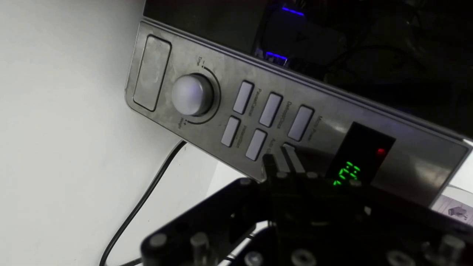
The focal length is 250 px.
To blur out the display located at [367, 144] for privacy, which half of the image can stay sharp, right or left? left
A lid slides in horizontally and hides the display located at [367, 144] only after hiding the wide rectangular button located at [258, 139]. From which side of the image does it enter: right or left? left
